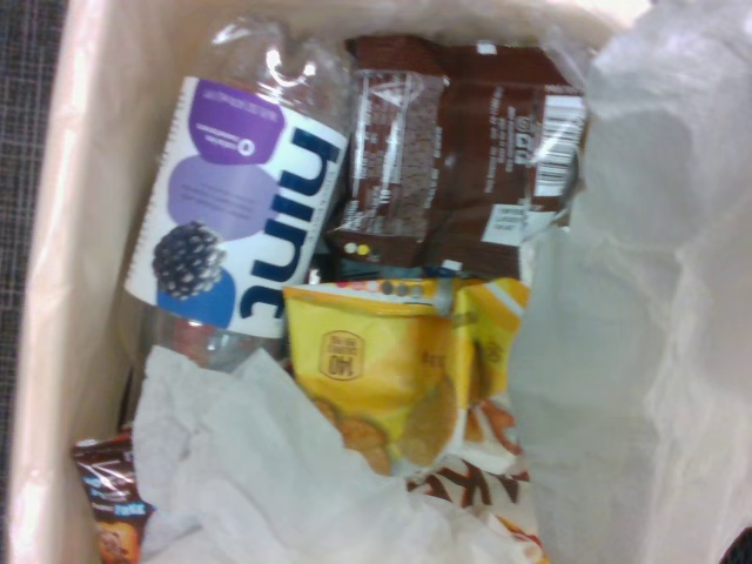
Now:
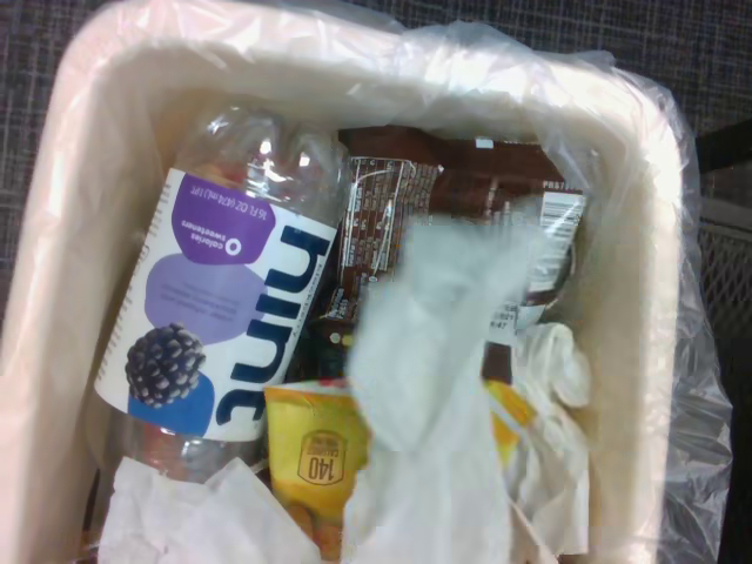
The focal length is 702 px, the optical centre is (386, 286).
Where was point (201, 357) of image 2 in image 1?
[222, 253]
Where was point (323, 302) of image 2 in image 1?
[337, 215]
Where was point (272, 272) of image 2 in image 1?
[284, 173]
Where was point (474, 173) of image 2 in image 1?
[478, 81]
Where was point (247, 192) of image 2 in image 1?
[257, 94]
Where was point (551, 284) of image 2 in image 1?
[559, 190]
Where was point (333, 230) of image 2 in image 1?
[343, 139]
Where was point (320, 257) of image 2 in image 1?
[331, 164]
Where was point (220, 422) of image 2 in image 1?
[242, 315]
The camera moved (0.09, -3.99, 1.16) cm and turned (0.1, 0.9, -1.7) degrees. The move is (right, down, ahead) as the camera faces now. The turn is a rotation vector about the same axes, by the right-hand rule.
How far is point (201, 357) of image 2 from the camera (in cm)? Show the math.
Same point in image 1: (222, 253)
Lens distortion: small
With the camera's turn undone = (222, 253) rotated by (-0.1, -0.9, 1.7) degrees = (211, 249)
Disparity in y = 249 - 357 = -108 px
Pixels from centre = 249 - 286 = -37 px
Depth = (focal length · move down - pixels from centre · move ahead) / disparity = (702 · (-3.99) - (-37) · 1.16) / (-108) = (-2800.98 - (-42.92)) / (-108) = -2758.06 / (-108) = 25.5 cm
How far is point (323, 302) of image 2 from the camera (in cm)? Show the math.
Same point in image 1: (337, 215)
Lens distortion: small
With the camera's turn undone = (337, 215) rotated by (-0.1, -0.9, 1.7) degrees = (328, 215)
Disparity in y = 215 - 302 = -87 px
Pixels from centre = 215 - 286 = -71 px
Depth = (focal length · move down - pixels from centre · move ahead) / disparity = (702 · (-3.99) - (-71) · 1.16) / (-87) = (-2800.98 - (-82.36)) / (-87) = -2718.62 / (-87) = 31.2 cm
